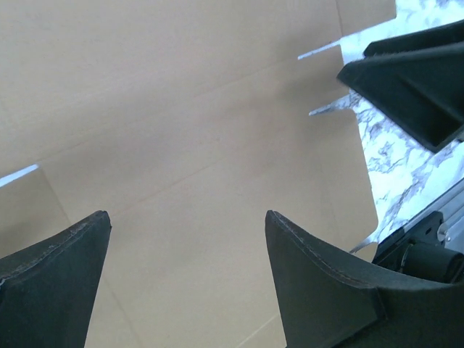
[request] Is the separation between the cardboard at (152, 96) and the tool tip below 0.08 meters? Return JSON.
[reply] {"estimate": false}
